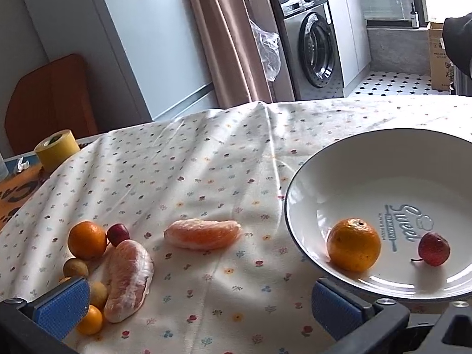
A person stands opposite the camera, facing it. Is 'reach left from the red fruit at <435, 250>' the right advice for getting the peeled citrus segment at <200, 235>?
no
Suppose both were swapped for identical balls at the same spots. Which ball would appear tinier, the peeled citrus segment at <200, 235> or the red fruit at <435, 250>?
the peeled citrus segment
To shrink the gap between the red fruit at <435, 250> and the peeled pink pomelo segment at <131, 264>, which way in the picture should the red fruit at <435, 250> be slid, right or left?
left
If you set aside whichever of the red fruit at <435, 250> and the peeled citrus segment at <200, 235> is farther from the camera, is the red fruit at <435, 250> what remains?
yes
